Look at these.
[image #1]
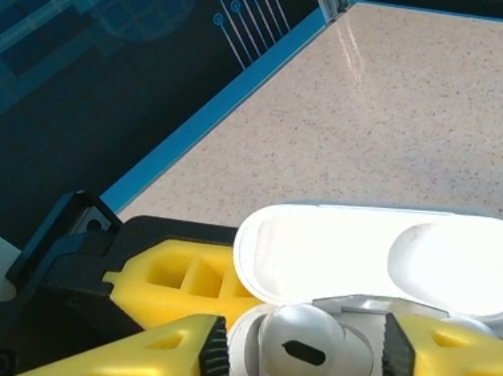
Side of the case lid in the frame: right.
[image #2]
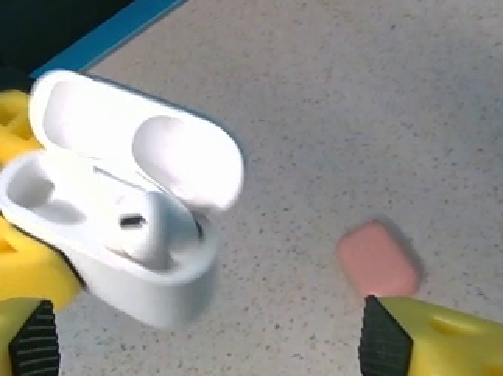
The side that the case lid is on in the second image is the left.
